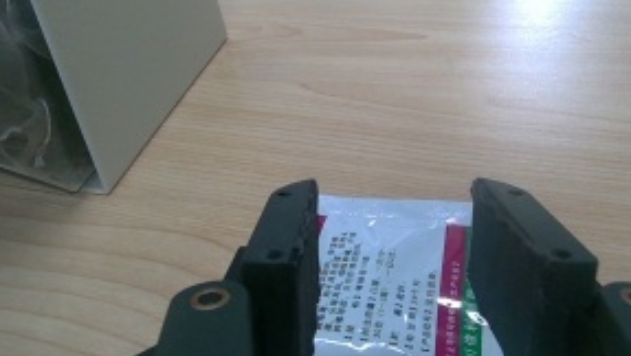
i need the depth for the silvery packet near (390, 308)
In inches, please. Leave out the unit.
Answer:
5.8
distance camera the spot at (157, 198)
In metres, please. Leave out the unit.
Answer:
0.205
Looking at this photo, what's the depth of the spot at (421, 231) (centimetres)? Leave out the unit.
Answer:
16.6
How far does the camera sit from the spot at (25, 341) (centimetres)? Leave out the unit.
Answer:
16.8
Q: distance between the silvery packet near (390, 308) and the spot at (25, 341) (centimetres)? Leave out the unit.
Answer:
12.4
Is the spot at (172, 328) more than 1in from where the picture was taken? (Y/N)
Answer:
Y
